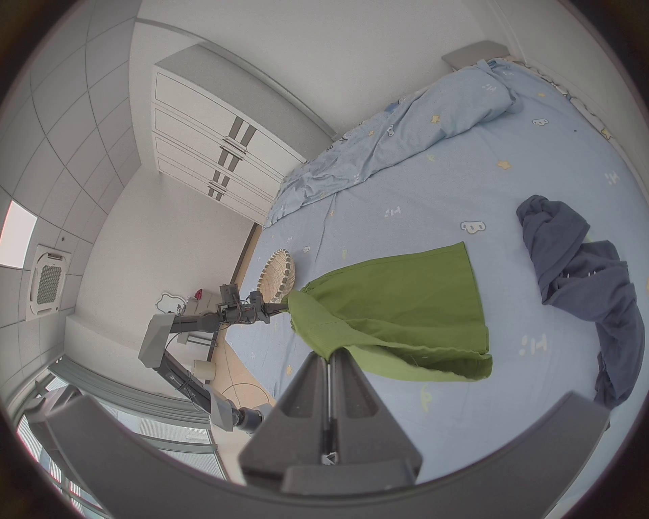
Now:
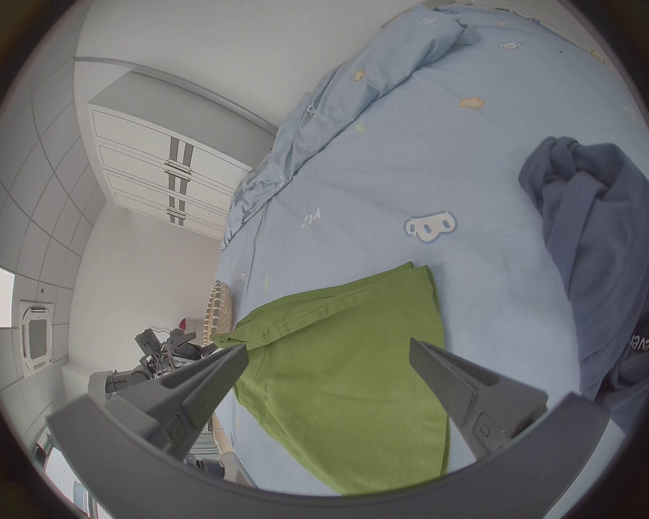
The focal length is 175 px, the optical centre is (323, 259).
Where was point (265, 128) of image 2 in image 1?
[317, 123]
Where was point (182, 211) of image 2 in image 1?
[223, 187]
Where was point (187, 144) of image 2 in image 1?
[250, 126]
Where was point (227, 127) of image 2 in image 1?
[287, 118]
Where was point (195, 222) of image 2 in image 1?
[234, 199]
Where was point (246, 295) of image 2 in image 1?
[315, 262]
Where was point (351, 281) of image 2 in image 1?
[426, 250]
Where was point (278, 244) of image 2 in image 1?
[357, 226]
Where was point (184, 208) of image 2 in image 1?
[226, 185]
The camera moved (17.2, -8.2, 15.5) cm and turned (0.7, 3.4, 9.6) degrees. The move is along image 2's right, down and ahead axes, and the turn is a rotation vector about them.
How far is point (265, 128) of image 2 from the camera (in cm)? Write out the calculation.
Same point in image 1: (317, 123)
Lens distortion: too large to triangulate
Depth ≈ 125.6 cm
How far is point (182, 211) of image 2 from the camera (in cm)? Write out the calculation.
Same point in image 1: (223, 187)
Lens distortion: too large to triangulate
Depth ≈ 162.4 cm
